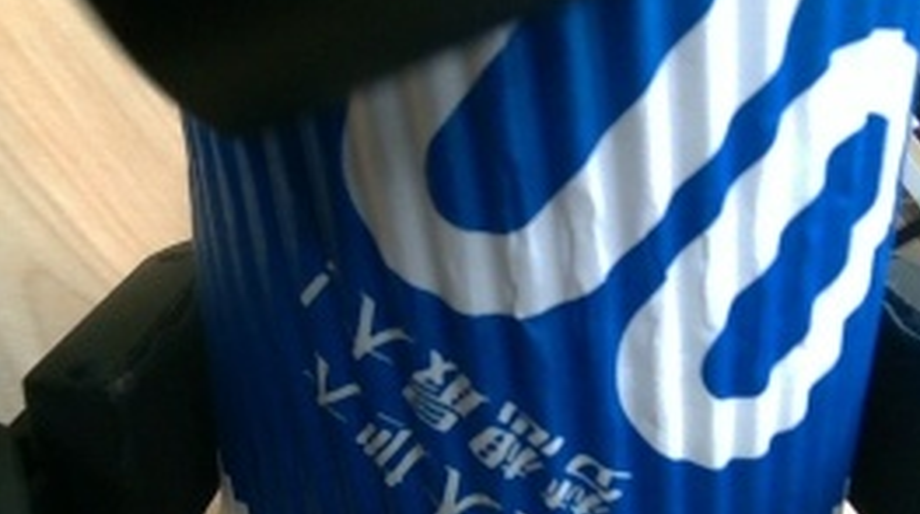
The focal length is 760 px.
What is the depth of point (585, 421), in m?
0.054
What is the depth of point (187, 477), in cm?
7.4
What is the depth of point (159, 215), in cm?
15.8
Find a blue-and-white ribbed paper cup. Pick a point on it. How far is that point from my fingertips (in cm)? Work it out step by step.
Where the fingertips would meet: at (512, 281), depth ≈ 11.2 cm
Blue-and-white ribbed paper cup: at (543, 257), depth ≈ 4.9 cm
Ahead = object depth - fingertip depth = 4.9 - 11.2 = -6.3 cm
Right of the fingertips ≈ -0.3 cm
Down from the fingertips ≈ -0.5 cm
Total distance = sqrt(ahead^2 + right^2 + down^2) = sqrt((-6.3)^2 + (-0.3)^2 + (-0.5)^2) = 6.3 cm
